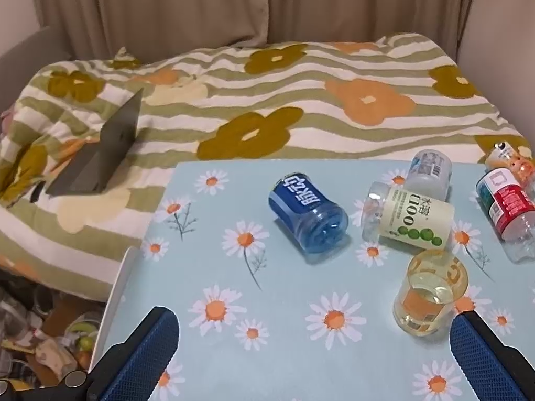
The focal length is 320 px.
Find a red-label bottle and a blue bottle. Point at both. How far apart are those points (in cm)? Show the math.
Red-label bottle: at (510, 207), depth ≈ 37.7 cm
Blue bottle: at (307, 213), depth ≈ 36.1 cm
Offset across the image ≈ 26.9 cm
Depth offset = 37.7 - 36.1 = 1.6 cm
Straight-line distance = √(offset across the image² + depth offset²) = √(26.9² + 1.6²) = 26.9 cm
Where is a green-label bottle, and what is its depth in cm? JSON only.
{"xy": [410, 218], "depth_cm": 36.2}
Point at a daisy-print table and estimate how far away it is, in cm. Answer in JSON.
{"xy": [291, 317], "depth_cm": 34.0}
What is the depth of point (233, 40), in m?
1.354
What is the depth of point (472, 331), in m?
0.093
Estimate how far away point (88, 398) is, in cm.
5.7
